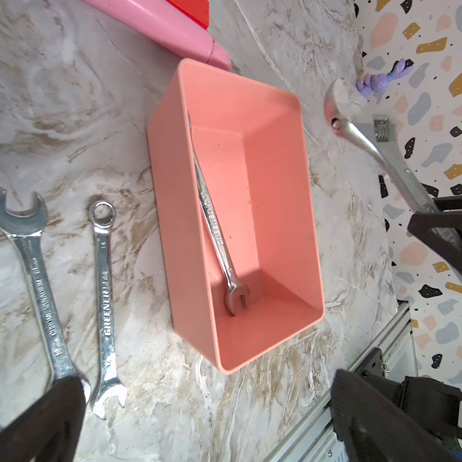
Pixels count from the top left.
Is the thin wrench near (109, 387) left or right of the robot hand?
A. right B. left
B
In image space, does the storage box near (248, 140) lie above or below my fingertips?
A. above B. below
A
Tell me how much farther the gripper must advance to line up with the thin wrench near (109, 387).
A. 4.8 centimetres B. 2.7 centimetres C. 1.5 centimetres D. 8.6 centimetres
D
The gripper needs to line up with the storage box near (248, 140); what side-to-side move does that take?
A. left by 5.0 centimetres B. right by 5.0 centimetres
B
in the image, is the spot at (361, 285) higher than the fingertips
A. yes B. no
A
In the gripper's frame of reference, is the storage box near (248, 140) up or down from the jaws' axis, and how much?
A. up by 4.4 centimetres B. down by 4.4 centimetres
A
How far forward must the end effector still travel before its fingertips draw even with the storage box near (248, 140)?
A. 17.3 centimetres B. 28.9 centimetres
B
